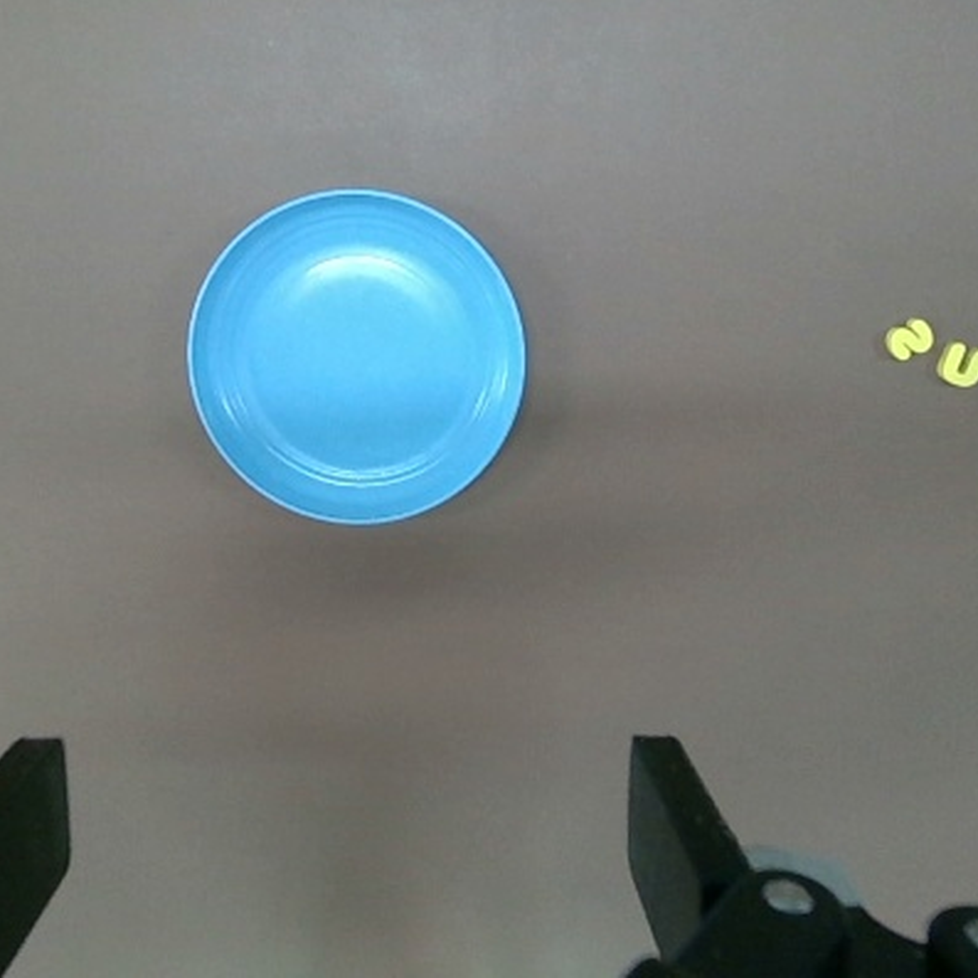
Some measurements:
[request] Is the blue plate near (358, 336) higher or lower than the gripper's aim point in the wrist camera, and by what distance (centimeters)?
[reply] Up: 6.3 centimeters.
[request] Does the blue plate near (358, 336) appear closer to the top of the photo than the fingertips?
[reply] Yes.
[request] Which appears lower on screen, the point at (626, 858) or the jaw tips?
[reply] The point at (626, 858).
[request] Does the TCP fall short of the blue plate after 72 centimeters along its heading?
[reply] No.
